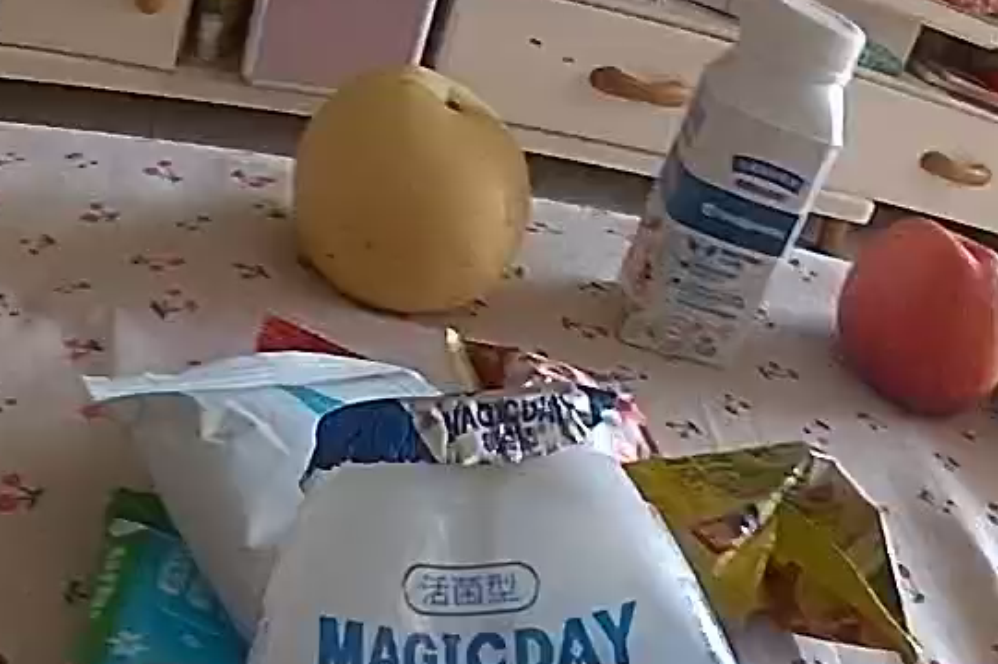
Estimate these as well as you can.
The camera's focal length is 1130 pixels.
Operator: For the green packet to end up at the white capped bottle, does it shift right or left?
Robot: right
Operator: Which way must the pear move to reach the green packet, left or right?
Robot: left
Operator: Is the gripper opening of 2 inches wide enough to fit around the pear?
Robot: no
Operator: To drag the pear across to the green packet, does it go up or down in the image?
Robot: down
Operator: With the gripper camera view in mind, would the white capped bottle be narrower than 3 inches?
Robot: yes
